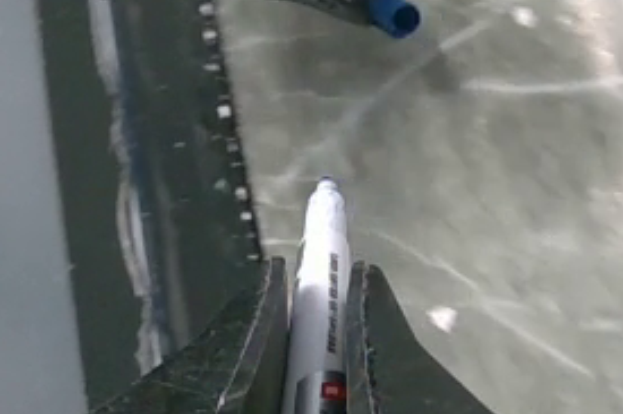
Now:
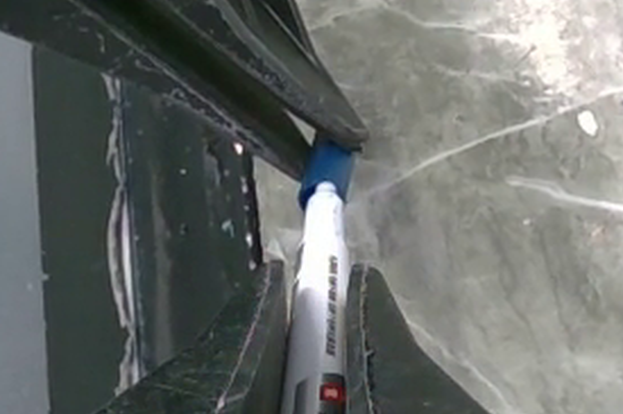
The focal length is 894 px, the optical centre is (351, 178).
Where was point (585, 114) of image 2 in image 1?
[520, 9]
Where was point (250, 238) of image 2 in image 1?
[241, 191]
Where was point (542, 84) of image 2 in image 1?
out of view
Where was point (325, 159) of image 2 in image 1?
moved
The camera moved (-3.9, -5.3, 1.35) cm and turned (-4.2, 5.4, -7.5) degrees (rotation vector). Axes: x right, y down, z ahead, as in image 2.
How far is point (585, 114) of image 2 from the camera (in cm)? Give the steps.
Match in image 1: (520, 9)
Lens distortion: small
Without the rotation = (520, 9) rotated by (4.2, -5.4, 7.5) degrees = (461, -39)
Shift in y = -39 − 114 = -153 px
Pixels from centre = -39 − 178 = -217 px
Depth = (focal length × move down − pixels from centre × move ahead) ÷ shift = (894 × (-5.3) − (-217) × 1.35) ÷ (-153) = (-4738.2 − (-292.95)) ÷ (-153) = -4445.25 ÷ (-153) = 29.1 cm
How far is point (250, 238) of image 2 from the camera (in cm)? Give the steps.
Match in image 1: (241, 191)
Lens distortion: small
Without the rotation = (241, 191) rotated by (4.2, -5.4, 7.5) degrees = (158, 105)
Shift in y = 105 − 238 = -133 px
Pixels from centre = 105 − 178 = -73 px
Depth = (focal length × move down − pixels from centre × move ahead) ÷ shift = (894 × (-5.3) − (-73) × 1.35) ÷ (-133) = (-4738.2 − (-98.55)) ÷ (-133) = -4639.65 ÷ (-133) = 34.9 cm
